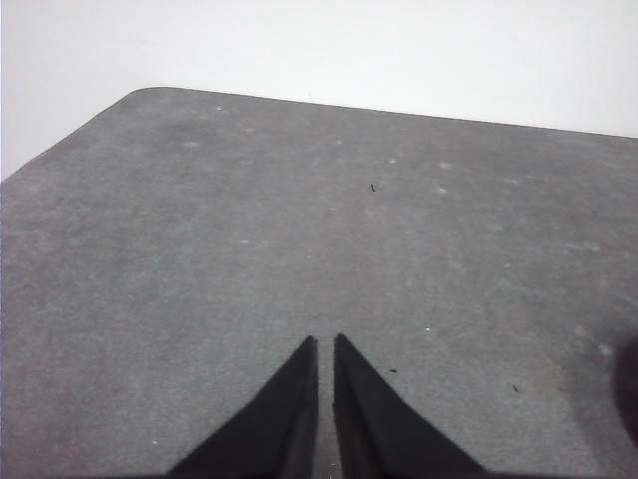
So which is further, the spot at pixel 365,262 or the spot at pixel 522,377?
the spot at pixel 365,262

Tell me the distance from the camera to the spot at pixel 58,421. Measure in cm.
approximately 22.2 centimetres

The spot at pixel 365,262 and the spot at pixel 522,377: distance (cm)?
approximately 13.9 centimetres

How far apart, point to point, are the spot at pixel 58,421 and the spot at pixel 295,79 (cm)?
approximately 57.1 centimetres

The spot at pixel 436,289 further away than the spot at pixel 43,177? Return a boolean.
false

Guess how far the spot at pixel 54,415 is from the lens. Measure in cm.
approximately 22.5 centimetres

How far back from the lens is the spot at pixel 295,79 (cm)?
approximately 68.1 centimetres

